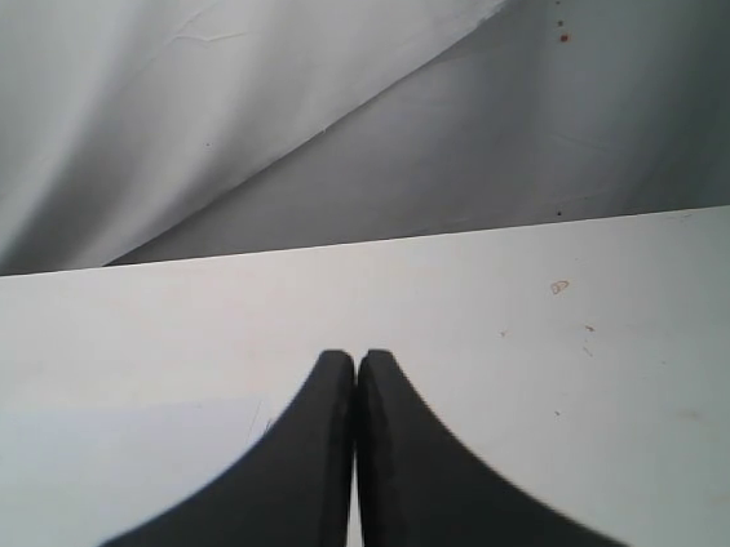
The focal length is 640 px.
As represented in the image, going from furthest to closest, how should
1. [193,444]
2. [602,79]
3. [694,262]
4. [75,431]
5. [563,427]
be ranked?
[602,79]
[694,262]
[75,431]
[193,444]
[563,427]

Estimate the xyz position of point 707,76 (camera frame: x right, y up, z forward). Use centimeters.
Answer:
(44.7, 25.8, 84.5)

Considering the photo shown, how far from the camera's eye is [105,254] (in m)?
1.100

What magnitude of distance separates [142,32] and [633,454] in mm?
832

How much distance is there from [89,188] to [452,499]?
1.072 meters

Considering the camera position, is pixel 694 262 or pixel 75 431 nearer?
pixel 75 431

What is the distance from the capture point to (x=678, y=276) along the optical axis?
54.1 cm

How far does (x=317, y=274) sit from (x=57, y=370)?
26.2 cm

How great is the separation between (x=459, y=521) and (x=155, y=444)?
44.0cm

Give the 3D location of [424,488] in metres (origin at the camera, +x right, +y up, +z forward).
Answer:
(0.006, -0.024, 0.071)

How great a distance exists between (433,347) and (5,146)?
32.84 inches

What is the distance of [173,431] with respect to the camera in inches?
18.52

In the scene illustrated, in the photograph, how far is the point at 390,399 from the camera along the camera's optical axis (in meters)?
0.096

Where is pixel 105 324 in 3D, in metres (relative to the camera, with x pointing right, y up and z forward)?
(-0.265, -0.052, 0.648)

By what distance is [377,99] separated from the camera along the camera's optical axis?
919 mm

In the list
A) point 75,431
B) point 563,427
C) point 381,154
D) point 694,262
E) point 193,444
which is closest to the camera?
point 563,427

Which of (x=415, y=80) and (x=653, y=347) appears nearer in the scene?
(x=653, y=347)

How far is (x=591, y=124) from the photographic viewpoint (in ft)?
2.953

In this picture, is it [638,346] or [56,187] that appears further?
[56,187]

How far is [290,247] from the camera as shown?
3.518ft

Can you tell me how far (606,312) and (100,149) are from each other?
80.3 centimetres

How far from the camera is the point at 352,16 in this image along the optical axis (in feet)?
2.812

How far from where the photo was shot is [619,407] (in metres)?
0.417
